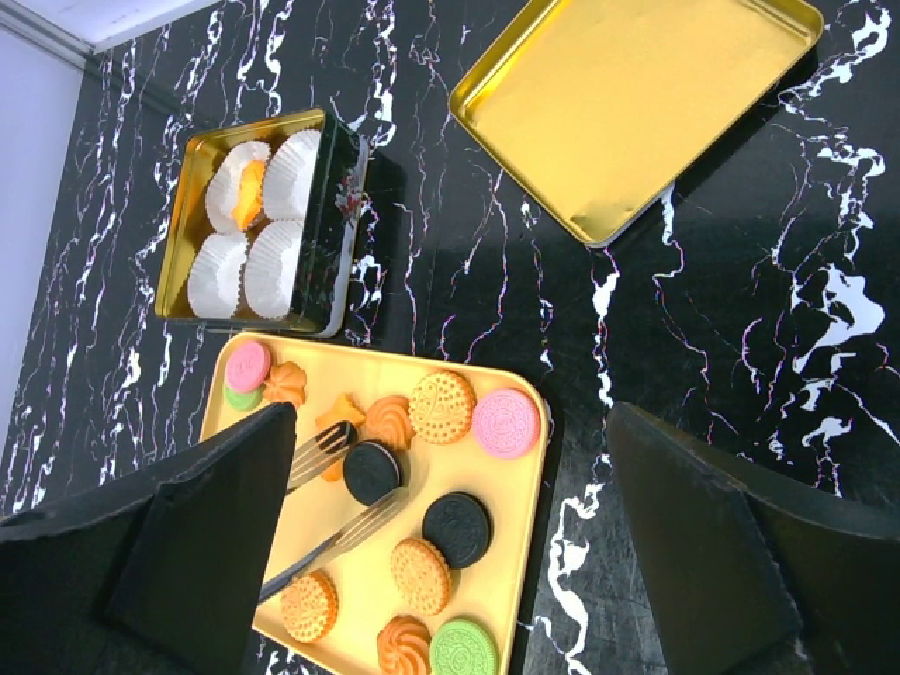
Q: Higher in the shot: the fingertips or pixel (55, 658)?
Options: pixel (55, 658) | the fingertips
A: the fingertips
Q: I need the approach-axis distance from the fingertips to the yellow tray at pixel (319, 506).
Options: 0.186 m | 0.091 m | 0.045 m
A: 0.091 m
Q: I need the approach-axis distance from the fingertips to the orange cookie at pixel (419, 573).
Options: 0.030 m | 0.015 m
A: 0.030 m
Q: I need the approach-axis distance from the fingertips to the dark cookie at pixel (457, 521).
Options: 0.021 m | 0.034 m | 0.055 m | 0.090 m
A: 0.055 m
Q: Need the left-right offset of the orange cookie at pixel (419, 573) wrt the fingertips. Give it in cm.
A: 2.0 cm to the left.
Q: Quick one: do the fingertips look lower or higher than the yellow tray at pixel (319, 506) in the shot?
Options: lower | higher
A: higher
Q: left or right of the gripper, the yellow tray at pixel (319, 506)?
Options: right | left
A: left
